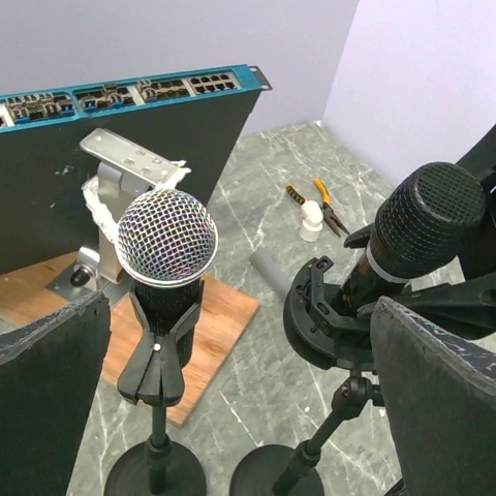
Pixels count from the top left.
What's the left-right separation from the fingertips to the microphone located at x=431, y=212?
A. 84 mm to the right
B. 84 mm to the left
A
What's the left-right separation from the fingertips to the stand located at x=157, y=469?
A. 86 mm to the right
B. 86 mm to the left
B
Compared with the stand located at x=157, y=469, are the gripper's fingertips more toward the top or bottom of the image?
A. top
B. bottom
A
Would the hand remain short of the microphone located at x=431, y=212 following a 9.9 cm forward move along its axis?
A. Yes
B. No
B
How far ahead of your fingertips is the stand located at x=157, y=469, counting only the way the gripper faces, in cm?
1.9 cm
